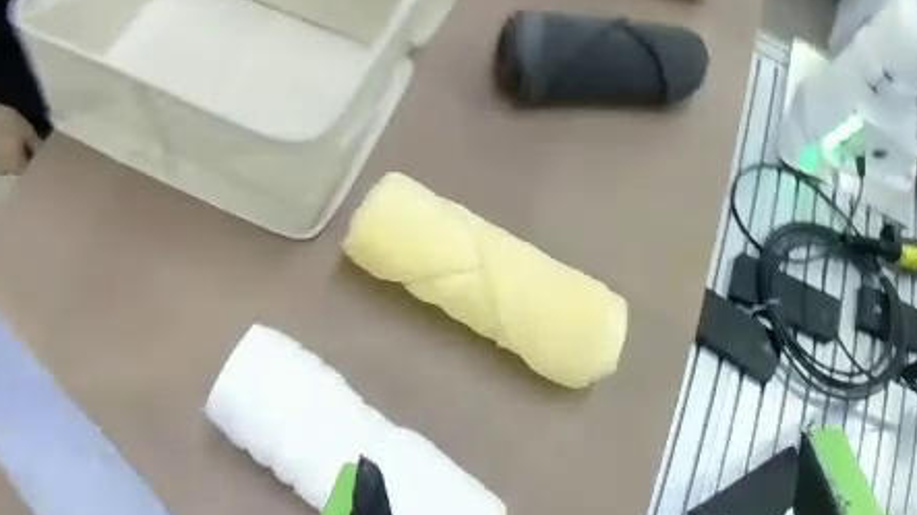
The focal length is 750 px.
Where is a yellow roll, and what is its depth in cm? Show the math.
Pixel: (419, 240)
Opposite edges: (356, 211), (618, 354)
Size in pixels = √((618 − 356)² + (354 − 211)²) = 298 px
Actual size ≈ 22.0 cm
Distance from the camera = focal length × actual size / size in pixels = 750 × 22.0 / 298 = 55.4 cm
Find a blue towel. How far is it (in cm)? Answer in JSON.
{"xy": [77, 485], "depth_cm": 38.6}
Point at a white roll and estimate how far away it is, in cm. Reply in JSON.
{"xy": [280, 402], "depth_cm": 46.4}
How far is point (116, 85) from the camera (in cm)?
47.3
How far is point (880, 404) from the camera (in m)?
0.842
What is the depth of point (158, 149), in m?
0.530
